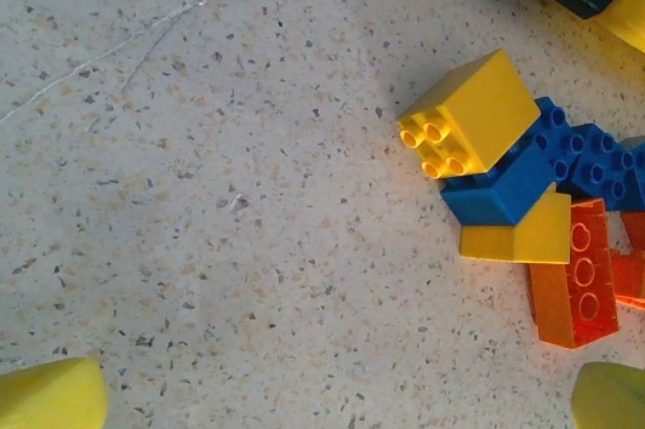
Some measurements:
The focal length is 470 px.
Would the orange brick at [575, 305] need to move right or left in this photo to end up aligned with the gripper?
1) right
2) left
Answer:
2) left
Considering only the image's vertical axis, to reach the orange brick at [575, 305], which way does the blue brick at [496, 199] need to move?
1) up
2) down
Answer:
2) down
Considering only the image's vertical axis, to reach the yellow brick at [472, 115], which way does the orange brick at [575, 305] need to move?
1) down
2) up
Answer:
2) up
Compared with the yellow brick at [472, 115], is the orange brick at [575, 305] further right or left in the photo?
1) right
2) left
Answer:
1) right
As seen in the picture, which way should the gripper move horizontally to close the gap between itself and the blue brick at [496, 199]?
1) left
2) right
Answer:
2) right
